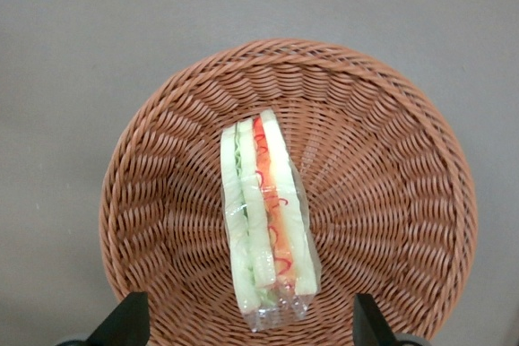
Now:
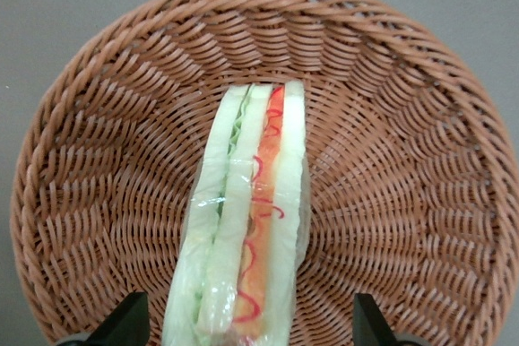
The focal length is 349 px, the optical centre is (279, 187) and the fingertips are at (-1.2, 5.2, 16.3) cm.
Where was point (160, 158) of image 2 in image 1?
[191, 197]
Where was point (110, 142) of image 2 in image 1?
[153, 198]
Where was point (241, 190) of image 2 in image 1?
[255, 195]
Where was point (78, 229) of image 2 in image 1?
[151, 267]
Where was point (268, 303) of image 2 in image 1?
[294, 257]
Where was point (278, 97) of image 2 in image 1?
[258, 124]
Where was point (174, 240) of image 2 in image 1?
[221, 253]
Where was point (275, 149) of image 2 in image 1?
[268, 161]
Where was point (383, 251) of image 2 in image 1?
[376, 235]
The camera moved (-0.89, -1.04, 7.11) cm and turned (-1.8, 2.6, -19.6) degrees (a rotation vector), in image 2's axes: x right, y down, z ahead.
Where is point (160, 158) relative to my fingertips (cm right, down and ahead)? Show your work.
Match in image 1: (191, 197)
Lens distortion: small
With the camera's turn undone = (191, 197) rotated by (1.8, -2.6, 19.6) degrees = (178, 153)
Shift in x = 178 - 160 = 18 px
Pixels from centre = 178 - 279 = -101 px
Depth = (focal length · move right - pixels from centre · move ahead) / shift = (349 · (-0.89) - (-101) · 7.11) / 18 = (-310.61 - (-718.11)) / 18 = 407.5 / 18 = 22.6 cm
Right of the camera = (x - centre x) · depth / focal length = (160 - 279) · 22.6 / 349 = -7.7 cm
Down from the camera = (y - centre y) · depth / focal length = (158 - 187) · 22.6 / 349 = -1.9 cm
From the fingertips = (right, down, depth) - fingertips = (-7.7, -1.9, 22.6) - (-1.2, 5.2, 16.3) = (-6.5, -7.1, 6.3) cm
Between the fingers? no
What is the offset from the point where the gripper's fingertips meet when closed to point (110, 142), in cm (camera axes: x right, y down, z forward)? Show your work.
Match in image 1: (153, 198)
Lens distortion: small
With the camera's turn undone = (153, 198) rotated by (1.8, -2.6, 19.6) degrees = (140, 141)
Shift in x = 140 - 110 = 30 px
Pixels from centre = 140 - 279 = -139 px
Depth = (focal length · move right - pixels from centre · move ahead) / shift = (349 · (-0.89) - (-139) · 7.11) / 30 = (-310.61 - (-988.29)) / 30 = 677.68 / 30 = 22.6 cm
Right of the camera = (x - centre x) · depth / focal length = (110 - 279) · 22.6 / 349 = -10.9 cm
Down from the camera = (y - centre y) · depth / focal length = (142 - 187) · 22.6 / 349 = -2.9 cm
From the fingertips = (right, down, depth) - fingertips = (-10.9, -2.9, 22.6) - (-1.2, 5.2, 16.3) = (-9.7, -8.1, 6.3) cm
Between the fingers? no
